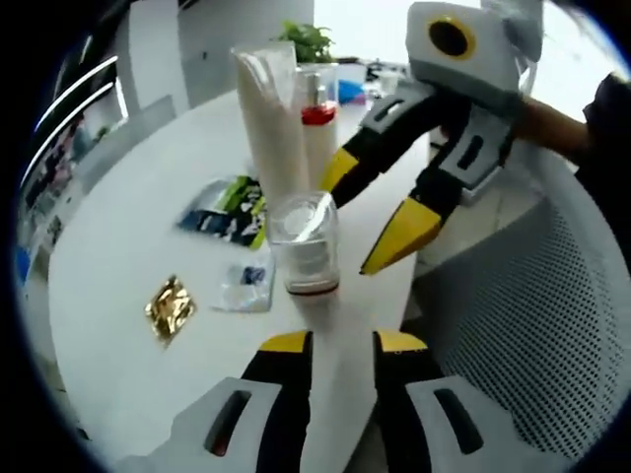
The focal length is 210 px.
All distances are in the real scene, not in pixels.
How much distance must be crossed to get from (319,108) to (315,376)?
8.19 inches

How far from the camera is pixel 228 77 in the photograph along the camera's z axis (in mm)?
1797

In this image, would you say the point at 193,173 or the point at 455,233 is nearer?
the point at 193,173

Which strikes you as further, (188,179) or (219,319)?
(188,179)

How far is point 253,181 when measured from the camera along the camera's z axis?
0.923 ft

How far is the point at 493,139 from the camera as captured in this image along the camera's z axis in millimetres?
79

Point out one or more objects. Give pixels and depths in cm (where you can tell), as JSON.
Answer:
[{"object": "white table", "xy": [118, 236]}, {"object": "white mesh chair", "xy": [524, 325]}, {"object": "red-collared bottle", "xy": [317, 127], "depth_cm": 14.1}, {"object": "cream tube", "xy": [271, 124], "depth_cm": 9.9}, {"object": "small bottle", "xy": [304, 248]}]

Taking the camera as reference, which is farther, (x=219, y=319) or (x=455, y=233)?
(x=455, y=233)

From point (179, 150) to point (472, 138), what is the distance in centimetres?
60.8

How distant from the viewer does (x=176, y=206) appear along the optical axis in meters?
0.261

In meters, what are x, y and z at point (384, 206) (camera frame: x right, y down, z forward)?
(0.060, -0.045, 0.256)

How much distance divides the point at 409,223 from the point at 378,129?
62mm

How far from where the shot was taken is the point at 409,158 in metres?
0.337

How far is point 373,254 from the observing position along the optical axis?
0.343 feet

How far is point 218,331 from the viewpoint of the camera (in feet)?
0.517

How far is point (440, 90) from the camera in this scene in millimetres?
97

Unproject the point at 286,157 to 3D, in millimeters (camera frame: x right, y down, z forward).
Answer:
(-31, -54, 122)

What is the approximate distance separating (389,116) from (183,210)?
30.2 cm
